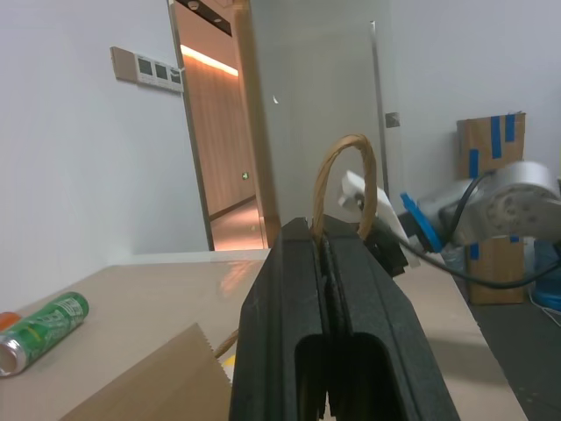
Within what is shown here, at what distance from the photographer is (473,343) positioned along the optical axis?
1.181ft

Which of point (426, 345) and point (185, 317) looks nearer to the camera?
point (426, 345)

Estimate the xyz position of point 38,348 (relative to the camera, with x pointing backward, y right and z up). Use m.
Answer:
(-0.452, -0.319, -0.179)

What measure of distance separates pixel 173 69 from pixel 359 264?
1.407 m

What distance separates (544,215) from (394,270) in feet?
0.435

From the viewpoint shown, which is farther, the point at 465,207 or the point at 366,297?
the point at 465,207

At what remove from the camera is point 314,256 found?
0.240 feet

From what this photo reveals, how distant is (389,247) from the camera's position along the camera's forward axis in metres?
0.314

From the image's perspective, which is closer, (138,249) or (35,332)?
(35,332)

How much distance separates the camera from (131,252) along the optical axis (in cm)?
97.9

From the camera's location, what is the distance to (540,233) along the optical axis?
0.979 ft

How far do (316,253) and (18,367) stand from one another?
0.523m

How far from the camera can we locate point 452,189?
339mm

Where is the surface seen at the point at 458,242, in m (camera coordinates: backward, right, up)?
(-0.330, 0.168, -0.029)

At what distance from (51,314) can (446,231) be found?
21.05 inches

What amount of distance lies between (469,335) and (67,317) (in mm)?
543

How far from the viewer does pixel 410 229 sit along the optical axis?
0.331m

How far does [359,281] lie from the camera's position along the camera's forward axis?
0.216ft

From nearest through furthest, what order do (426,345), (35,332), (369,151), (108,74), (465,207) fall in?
(426,345)
(369,151)
(465,207)
(35,332)
(108,74)

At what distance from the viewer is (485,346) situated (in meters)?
0.354

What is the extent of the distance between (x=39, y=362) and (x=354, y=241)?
21.63 inches

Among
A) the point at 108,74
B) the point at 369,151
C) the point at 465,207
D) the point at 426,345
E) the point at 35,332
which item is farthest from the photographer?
the point at 108,74

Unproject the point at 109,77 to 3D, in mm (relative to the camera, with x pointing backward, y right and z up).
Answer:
(-952, -475, 373)
